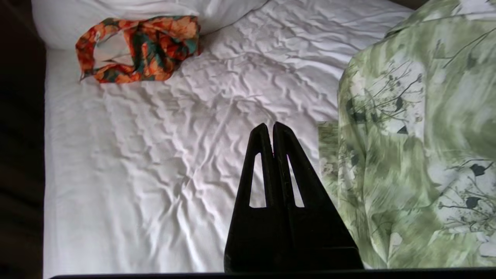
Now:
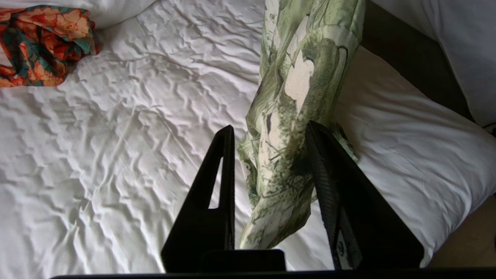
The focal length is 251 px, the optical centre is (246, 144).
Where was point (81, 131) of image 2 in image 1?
[184, 116]
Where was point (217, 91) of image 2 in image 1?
[317, 81]
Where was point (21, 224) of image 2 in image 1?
[132, 193]
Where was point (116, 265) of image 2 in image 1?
[218, 240]
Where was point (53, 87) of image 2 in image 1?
[161, 82]
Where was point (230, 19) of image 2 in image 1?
[323, 20]
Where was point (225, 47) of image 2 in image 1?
[321, 43]
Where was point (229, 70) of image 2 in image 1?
[327, 62]
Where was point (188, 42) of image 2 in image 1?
[283, 41]
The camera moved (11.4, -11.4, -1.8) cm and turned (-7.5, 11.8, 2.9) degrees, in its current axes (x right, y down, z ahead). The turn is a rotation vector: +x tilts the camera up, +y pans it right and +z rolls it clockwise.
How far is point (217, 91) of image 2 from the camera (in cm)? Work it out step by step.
Match in image 1: (317, 81)
Lens distortion: small
With the camera's turn undone = (317, 81) rotated by (7.5, -11.8, -2.9) degrees = (261, 45)
Parallax in y = 45 - 91 = -46 px
Pixels from centre = 45 - 144 = -99 px
Depth = (focal length * move down - pixels from centre * move ahead) / parallax = (251 * (-11.4) - (-99) * (-1.8)) / (-46) = (-2861.4 - 178.2) / (-46) = -3039.6 / (-46) = 66.1 cm
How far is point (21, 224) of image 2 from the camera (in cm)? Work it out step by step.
Match in image 1: (132, 193)
Lens distortion: small
With the camera's turn undone = (132, 193) rotated by (7.5, -11.8, -2.9) degrees = (68, 171)
Parallax in y = 171 - 224 = -53 px
Pixels from centre = 171 - 144 = 27 px
Depth = (focal length * move down - pixels from centre * move ahead) / parallax = (251 * (-11.4) - 27 * (-1.8)) / (-53) = (-2861.4 - (-48.6)) / (-53) = -2812.8 / (-53) = 53.1 cm
